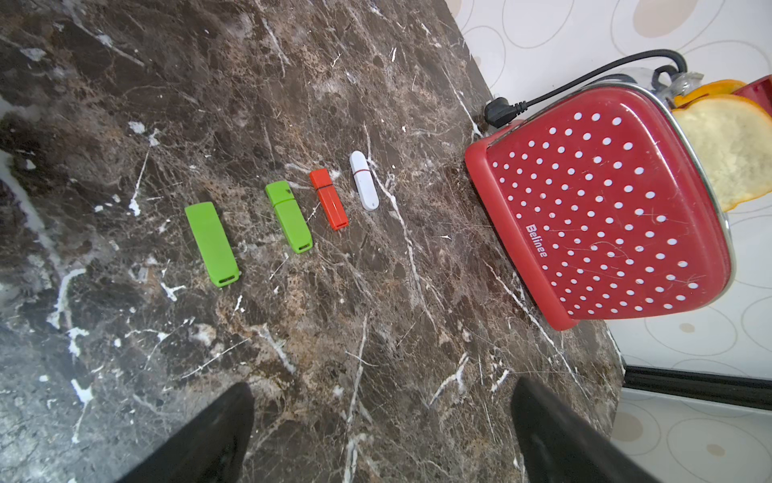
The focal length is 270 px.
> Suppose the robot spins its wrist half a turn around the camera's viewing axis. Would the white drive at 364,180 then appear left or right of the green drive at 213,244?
left
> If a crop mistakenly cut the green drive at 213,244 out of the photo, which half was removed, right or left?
left
